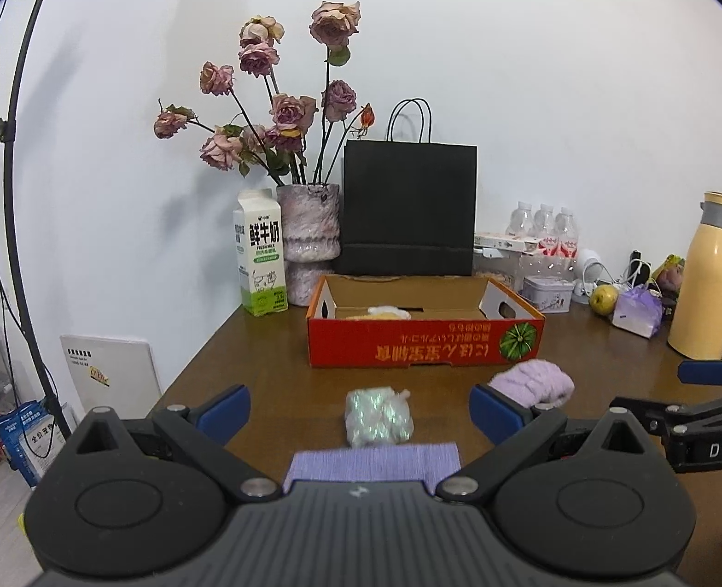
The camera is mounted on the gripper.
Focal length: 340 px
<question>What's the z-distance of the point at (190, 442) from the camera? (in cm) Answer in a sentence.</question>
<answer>The distance between the lens and the point at (190, 442) is 7.3 centimetres.</answer>
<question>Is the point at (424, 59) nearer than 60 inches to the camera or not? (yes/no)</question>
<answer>yes</answer>
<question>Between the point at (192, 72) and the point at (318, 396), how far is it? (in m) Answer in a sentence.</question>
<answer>The vector from the point at (318, 396) to the point at (192, 72) has a length of 0.778 metres.</answer>
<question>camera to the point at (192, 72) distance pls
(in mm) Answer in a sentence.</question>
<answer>The point at (192, 72) is at a depth of 627 millimetres.</answer>
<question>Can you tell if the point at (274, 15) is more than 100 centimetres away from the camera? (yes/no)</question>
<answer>no</answer>
